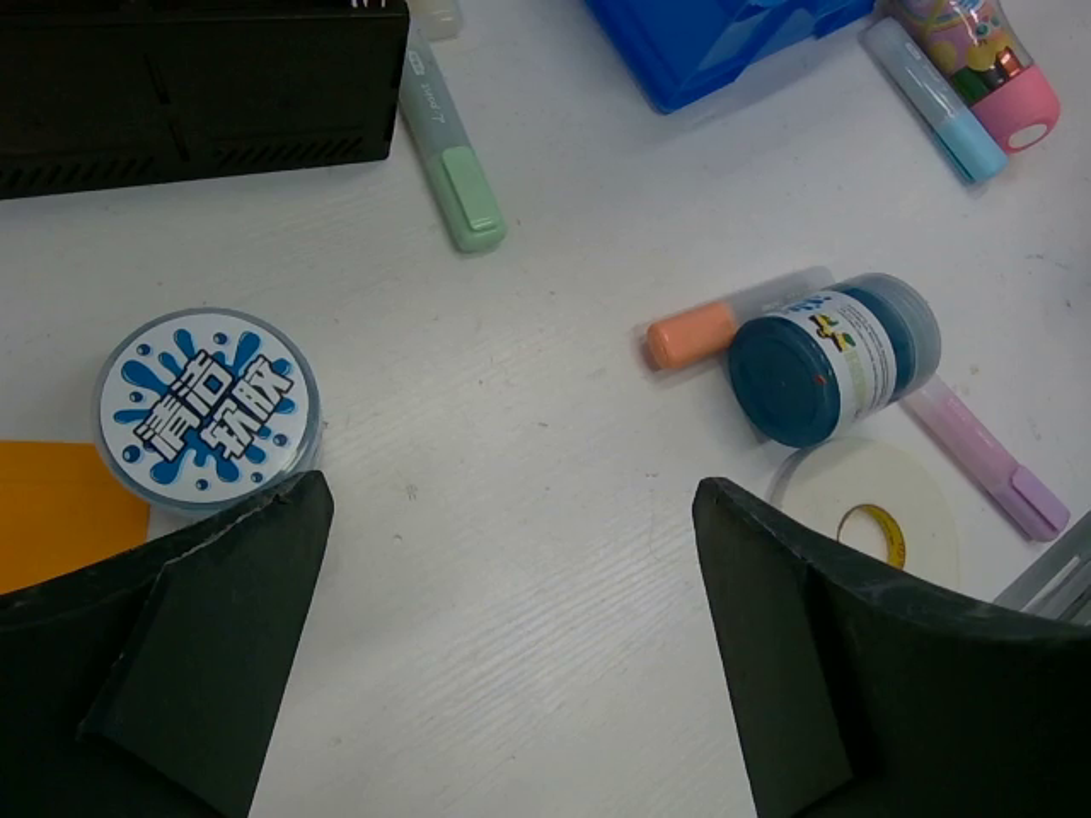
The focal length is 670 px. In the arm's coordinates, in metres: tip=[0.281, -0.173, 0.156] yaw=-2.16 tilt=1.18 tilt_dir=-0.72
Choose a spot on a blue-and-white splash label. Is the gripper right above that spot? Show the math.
Blue-and-white splash label: pixel (208, 409)
Spot straight below the gripper: (421, 541)
Offset right in the picture: about -0.075 m
Offset up in the picture: about 0.032 m
Picture right, in the arm's axes = (cos(yaw), sin(yaw)) = (cos(-2.16), sin(-2.16)) = (-0.556, -0.831)
Picture up, in the arm's axes = (-sin(yaw), cos(yaw)) = (0.831, -0.556)
Move = offset right * picture right + offset up * picture up = -0.075 * (-0.556, -0.831) + 0.032 * (0.831, -0.556) = (0.068, 0.045) m
New position = tip + move = (0.281, -0.173) + (0.068, 0.045) = (0.349, -0.128) m
Distance to move = sqrt(0.068^2 + 0.045^2) = 0.082 m
Lined up (within 0.02 m)? 0.082 >= 0.02, so no
